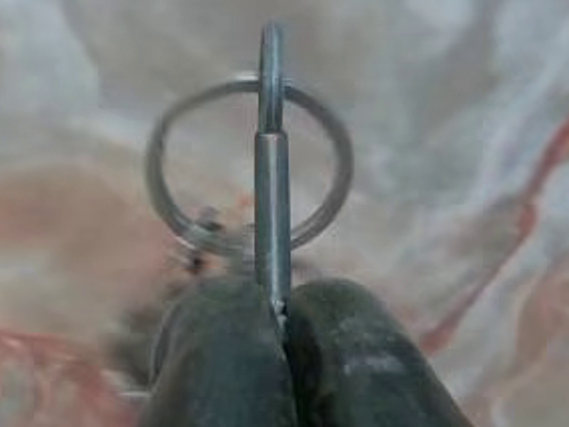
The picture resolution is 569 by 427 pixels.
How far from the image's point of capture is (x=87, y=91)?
0.273m

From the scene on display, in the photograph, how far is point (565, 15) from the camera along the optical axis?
29.8 cm

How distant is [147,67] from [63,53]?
2.8 centimetres

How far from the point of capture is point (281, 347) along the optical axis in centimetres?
8.0

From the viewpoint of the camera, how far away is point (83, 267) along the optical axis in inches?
11.97

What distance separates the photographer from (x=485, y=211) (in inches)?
13.00

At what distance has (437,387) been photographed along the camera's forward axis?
7.5 centimetres

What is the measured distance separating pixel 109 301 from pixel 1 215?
0.054 m

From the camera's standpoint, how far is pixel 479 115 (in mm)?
309

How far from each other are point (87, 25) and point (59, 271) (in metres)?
0.094

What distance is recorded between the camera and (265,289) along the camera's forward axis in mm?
98

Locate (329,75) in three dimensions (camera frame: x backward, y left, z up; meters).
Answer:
(-0.289, -0.014, 0.048)

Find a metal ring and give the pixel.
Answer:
[247,161]

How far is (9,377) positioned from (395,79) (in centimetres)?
19.2

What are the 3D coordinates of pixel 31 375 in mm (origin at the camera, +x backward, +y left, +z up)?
(-322, 105, -67)
